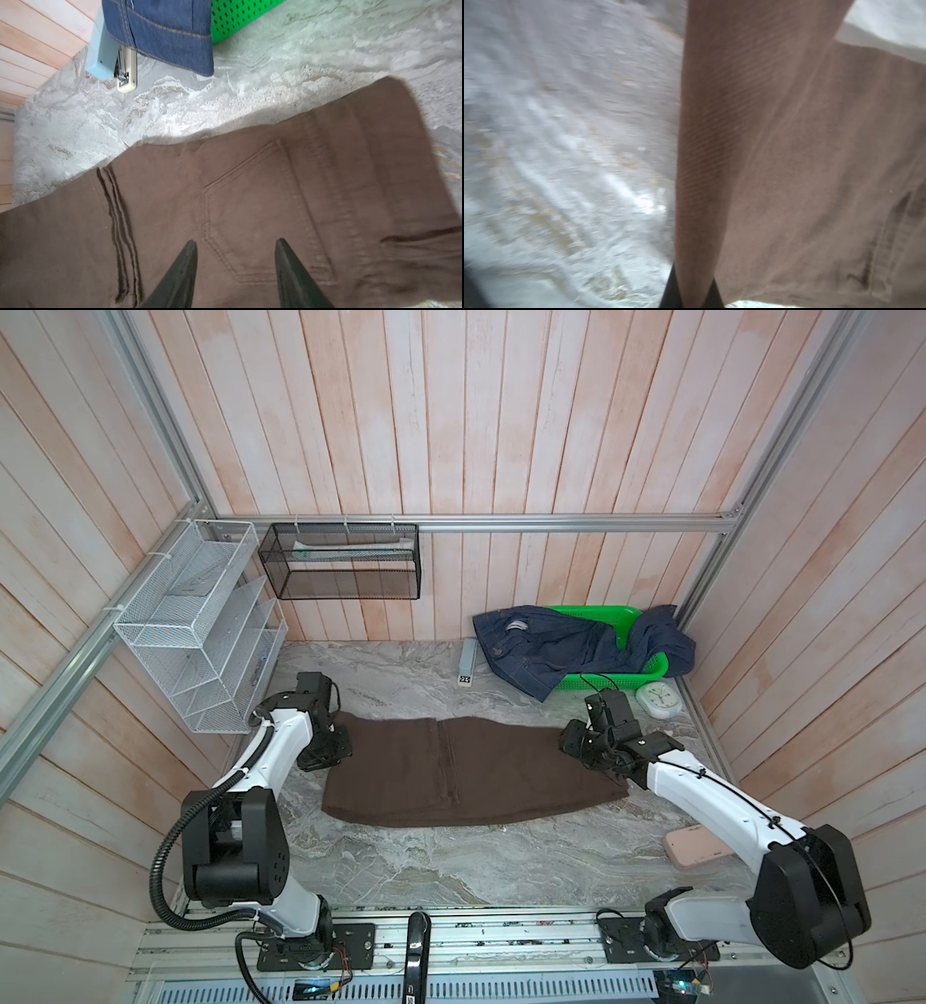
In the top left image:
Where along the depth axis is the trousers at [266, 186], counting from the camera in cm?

18.7 cm

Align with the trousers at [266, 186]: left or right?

Right

